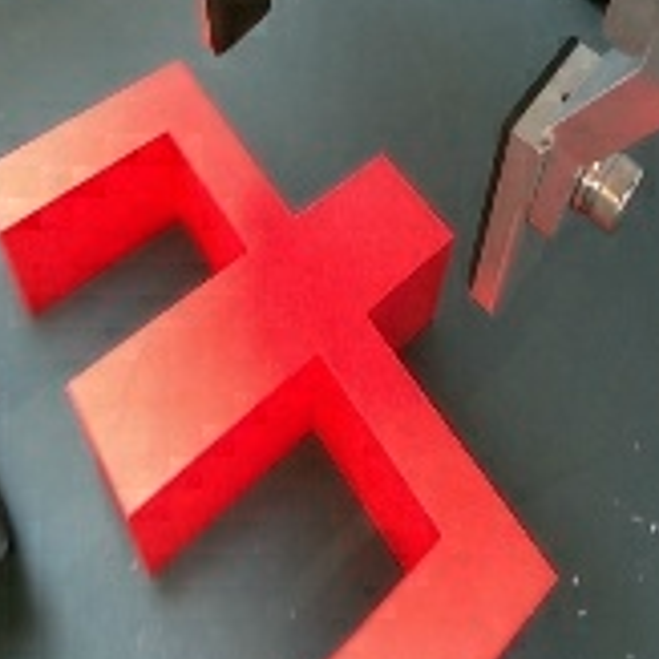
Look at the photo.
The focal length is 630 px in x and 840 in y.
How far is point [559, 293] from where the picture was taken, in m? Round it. About 0.21 m.
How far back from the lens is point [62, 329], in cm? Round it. About 19 cm.
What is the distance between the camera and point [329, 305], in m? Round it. About 0.16 m.
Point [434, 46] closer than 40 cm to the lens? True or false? True.
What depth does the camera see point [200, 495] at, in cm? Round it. About 15 cm.
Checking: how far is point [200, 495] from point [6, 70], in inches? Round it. About 6 in.
